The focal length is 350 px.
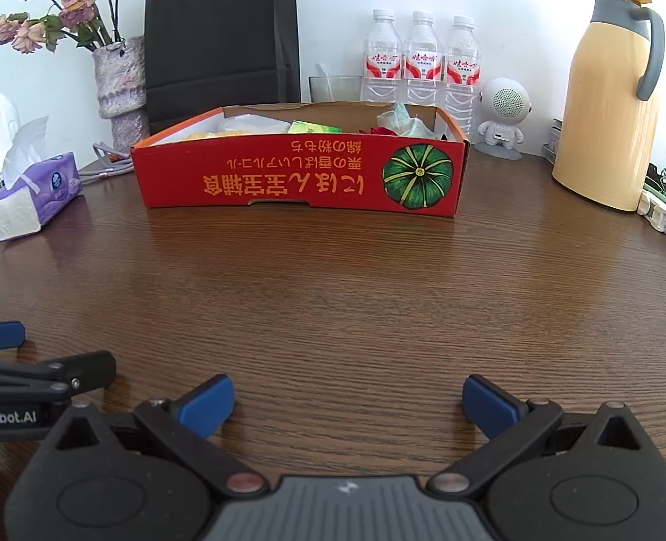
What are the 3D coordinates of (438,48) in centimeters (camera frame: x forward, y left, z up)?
(44.9, -15.7, 34.9)

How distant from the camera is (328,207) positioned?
316 millimetres

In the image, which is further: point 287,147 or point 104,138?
point 104,138

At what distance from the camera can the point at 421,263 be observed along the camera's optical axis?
9.49 inches

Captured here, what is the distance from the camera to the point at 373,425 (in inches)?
5.49

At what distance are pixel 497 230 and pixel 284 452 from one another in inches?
9.88

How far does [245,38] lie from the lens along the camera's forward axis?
16.91 inches

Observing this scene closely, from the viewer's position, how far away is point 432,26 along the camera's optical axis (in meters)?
0.443

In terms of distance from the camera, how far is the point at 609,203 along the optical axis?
34.5 cm

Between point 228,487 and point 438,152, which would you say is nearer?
point 228,487

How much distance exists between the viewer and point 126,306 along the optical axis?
0.211 m

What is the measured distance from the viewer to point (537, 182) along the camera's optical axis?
0.403 m

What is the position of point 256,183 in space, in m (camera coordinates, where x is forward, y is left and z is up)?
(0.310, 0.070, 0.080)

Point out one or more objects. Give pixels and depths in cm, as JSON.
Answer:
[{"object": "black bag", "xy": [221, 41], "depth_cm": 43.9}, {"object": "yellow jug", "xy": [608, 112], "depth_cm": 29.9}]

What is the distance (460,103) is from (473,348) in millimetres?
452

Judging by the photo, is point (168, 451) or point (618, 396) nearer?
point (168, 451)

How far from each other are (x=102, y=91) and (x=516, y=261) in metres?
0.707

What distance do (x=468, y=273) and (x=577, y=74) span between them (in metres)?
0.359
